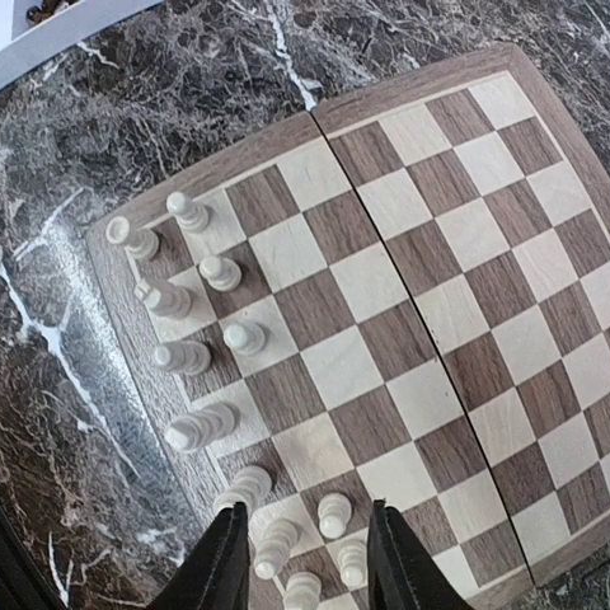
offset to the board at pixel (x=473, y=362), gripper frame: 7.8 cm to the right, 2.2 cm down and 10.4 cm forward
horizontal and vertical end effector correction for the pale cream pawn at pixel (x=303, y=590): 0.3 cm to the left and 12.0 cm down
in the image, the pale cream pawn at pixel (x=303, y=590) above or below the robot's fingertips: below
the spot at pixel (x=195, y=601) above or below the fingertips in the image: below
